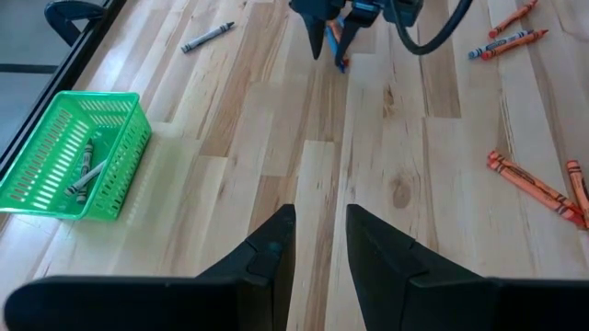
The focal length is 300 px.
Q: If a depth cutoff kept only the closer of the grey-blue crayon near (225, 27) and the orange crayon near (573, 166), would the grey-blue crayon near (225, 27) be kept?
A: No
Q: If the two objects were slid sideways until they lined up along the camera's line of sight, which would be blocked from view, the orange crayon near (573, 166) or the grey-blue crayon near (225, 27)?
A: The grey-blue crayon
Q: If the robot turned its wrist camera as little as possible so that the orange-red crayon near (493, 32) ended up dead centre, would it turn left or right?
A: Right
Q: Which way, left or right in the camera's view, would the grey-blue crayon near (225, 27) move if kicked on the side turned toward the orange-red crayon near (493, 32)?
A: Left
Q: Suppose the robot spins its wrist half a turn around the camera's viewing axis. Would the orange crayon near (573, 166) then appear left or right of the grey-blue crayon near (225, 27)?
A: Left
